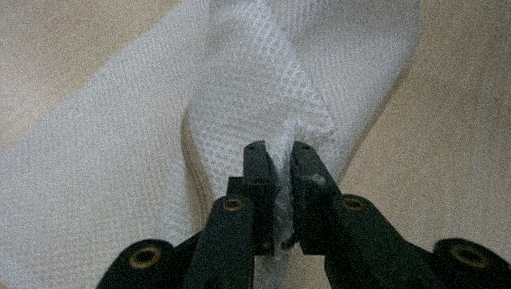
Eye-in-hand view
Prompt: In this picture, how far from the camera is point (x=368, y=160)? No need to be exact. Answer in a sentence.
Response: It's 19 cm away.

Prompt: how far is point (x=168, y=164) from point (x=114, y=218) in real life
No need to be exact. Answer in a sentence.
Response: I'd say 5 cm.

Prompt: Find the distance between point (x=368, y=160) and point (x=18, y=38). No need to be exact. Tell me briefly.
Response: Somewhere around 36 cm.

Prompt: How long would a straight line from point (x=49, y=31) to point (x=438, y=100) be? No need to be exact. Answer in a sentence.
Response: That's roughly 39 cm.

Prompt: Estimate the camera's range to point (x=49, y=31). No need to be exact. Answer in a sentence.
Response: Point (x=49, y=31) sits about 27 cm away.

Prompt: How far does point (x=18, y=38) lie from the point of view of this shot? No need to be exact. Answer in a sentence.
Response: Its depth is about 27 cm.

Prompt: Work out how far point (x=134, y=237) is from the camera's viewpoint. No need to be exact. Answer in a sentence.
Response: The camera is 17 cm from point (x=134, y=237).

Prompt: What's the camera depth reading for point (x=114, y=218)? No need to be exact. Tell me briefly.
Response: About 17 cm from the camera.

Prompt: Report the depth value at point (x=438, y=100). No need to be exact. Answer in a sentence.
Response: It's 22 cm away.

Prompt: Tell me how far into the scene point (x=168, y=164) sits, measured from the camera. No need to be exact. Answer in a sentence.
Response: I'd say 19 cm.

